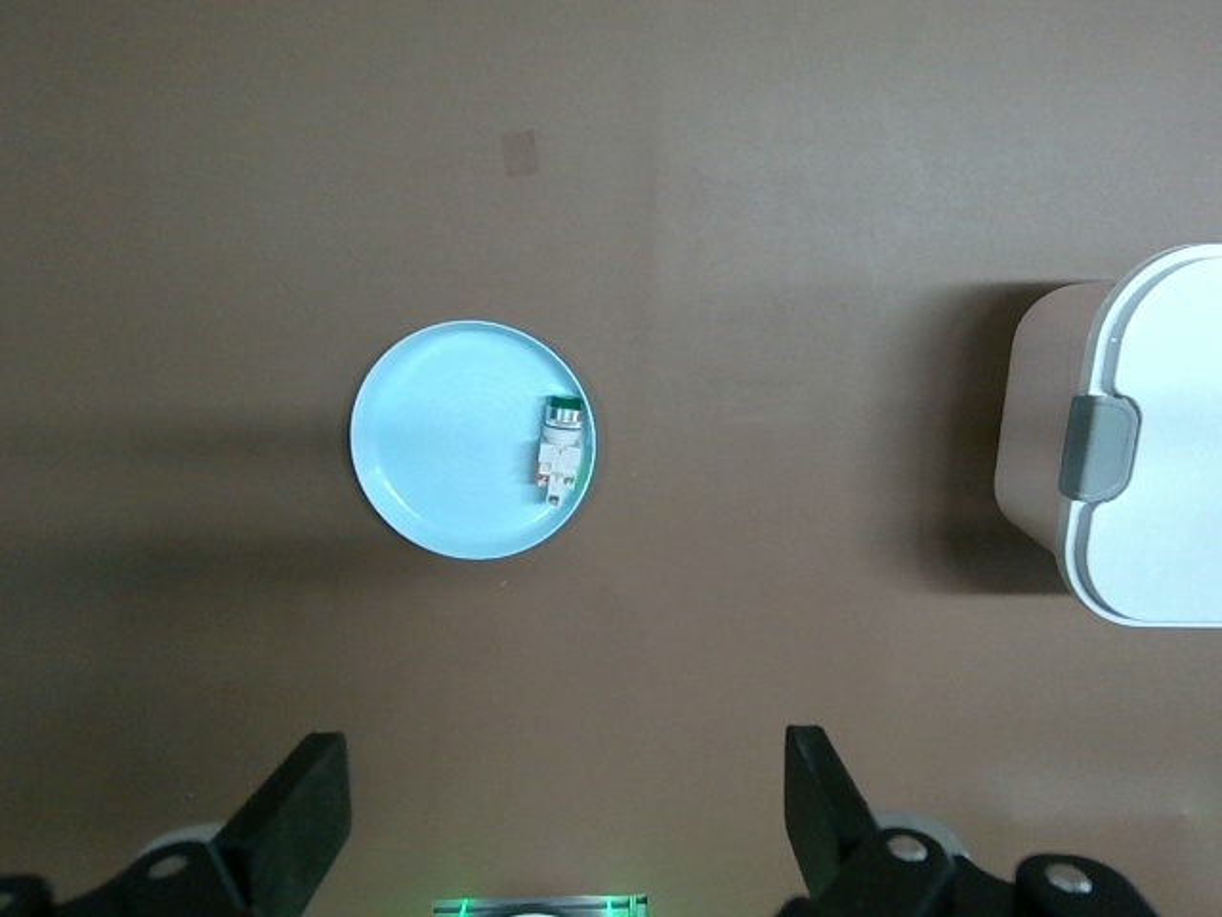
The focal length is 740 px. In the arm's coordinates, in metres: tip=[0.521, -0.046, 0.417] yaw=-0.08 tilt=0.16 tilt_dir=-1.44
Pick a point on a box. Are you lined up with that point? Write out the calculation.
Box: at (1146, 461)
Where the gripper would land: (585, 420)
Gap right in the image ≈ 0.342 m
Gap up in the image ≈ -0.011 m
Image right, in the arm's axes = (cos(yaw), sin(yaw)) = (cos(-0.08), sin(-0.08)) = (0.997, -0.080)
Image up, in the arm's axes = (-sin(yaw), cos(yaw)) = (0.080, 0.997)
Move = gap right × image right + gap up × image up = 0.342 × (0.997, -0.080) + (-0.011) × (0.080, 0.997) = (0.340, -0.038) m
Goal = tip + move = (0.521, -0.046) + (0.340, -0.038) = (0.861, -0.084) m
Distance to move = √(0.340² + (-0.038)²) = 0.342 m
Lined up (within 0.02 m)? 0.342 ≥ 0.02, so no
